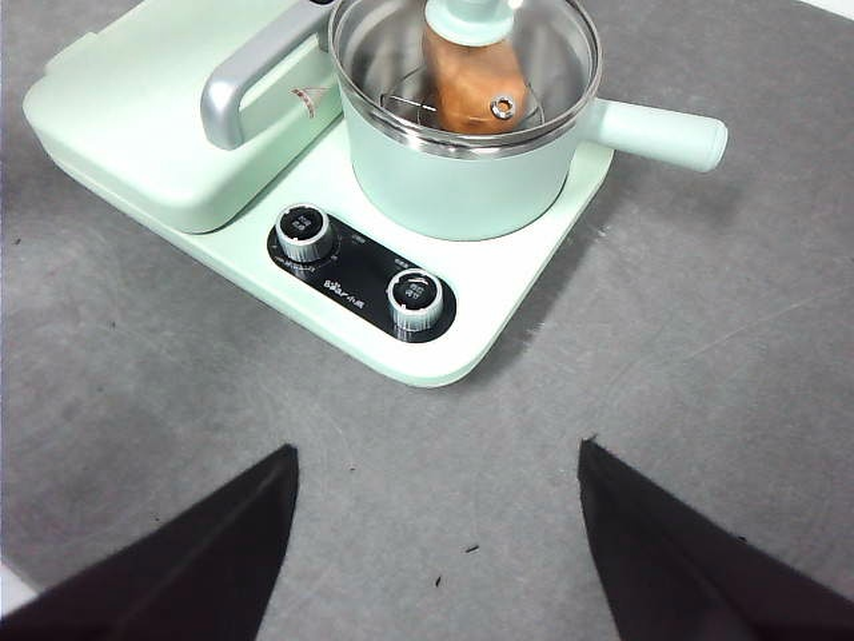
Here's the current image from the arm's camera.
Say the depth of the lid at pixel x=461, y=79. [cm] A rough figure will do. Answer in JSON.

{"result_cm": 35}

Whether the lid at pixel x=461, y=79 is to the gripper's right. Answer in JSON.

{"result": true}

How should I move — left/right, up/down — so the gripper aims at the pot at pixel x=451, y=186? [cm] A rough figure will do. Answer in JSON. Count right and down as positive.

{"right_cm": 1, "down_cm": -2}

